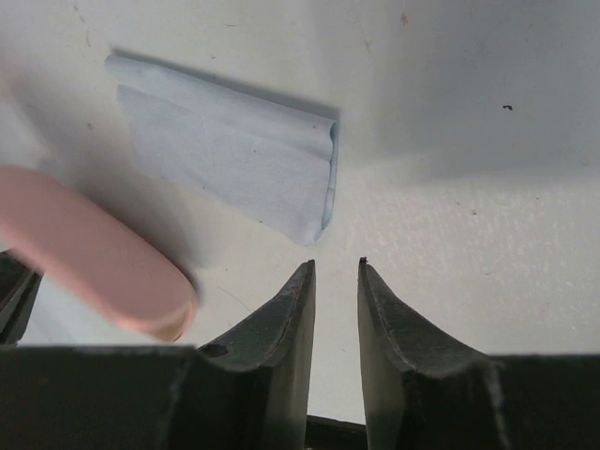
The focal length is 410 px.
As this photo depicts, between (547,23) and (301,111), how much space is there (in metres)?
0.097

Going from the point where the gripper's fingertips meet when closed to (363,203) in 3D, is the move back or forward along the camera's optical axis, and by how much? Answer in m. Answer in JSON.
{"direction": "forward", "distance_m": 0.035}

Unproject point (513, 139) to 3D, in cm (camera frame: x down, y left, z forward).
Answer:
(-3.0, -7.5, 13.4)

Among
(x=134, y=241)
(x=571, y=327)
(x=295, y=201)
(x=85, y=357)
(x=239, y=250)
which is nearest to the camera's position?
(x=85, y=357)

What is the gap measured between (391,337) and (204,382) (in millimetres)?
49

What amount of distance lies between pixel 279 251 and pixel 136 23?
0.443 ft

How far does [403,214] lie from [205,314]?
7.73 inches

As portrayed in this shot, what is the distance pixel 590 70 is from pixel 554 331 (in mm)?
106

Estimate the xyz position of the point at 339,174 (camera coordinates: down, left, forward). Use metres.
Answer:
(-0.023, -0.018, 0.183)

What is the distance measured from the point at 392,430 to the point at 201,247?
0.735 feet

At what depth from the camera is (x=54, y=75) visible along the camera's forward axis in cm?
26.3

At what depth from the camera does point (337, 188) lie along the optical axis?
0.187 metres

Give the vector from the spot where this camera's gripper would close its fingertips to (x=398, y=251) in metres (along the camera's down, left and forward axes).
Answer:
(-0.004, -0.033, 0.037)

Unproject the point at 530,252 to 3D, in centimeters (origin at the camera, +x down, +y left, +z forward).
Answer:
(1.1, -9.1, 15.0)

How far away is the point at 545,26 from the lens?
11.4 cm

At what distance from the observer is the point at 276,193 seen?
0.689 ft

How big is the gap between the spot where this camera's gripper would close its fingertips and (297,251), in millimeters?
76

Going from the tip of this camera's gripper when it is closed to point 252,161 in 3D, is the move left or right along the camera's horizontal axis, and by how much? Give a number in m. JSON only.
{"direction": "left", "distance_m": 0.037}

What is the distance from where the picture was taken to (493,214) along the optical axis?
0.151m

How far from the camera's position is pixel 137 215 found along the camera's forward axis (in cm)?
29.5

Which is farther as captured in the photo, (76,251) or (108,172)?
(108,172)

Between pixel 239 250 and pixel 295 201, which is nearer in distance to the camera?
pixel 295 201

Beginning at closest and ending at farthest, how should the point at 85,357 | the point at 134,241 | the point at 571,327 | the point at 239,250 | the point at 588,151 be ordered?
the point at 85,357, the point at 588,151, the point at 571,327, the point at 239,250, the point at 134,241

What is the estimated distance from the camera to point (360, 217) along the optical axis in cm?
18.8

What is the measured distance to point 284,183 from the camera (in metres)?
0.203

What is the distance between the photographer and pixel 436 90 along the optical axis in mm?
141

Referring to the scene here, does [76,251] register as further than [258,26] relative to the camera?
Yes
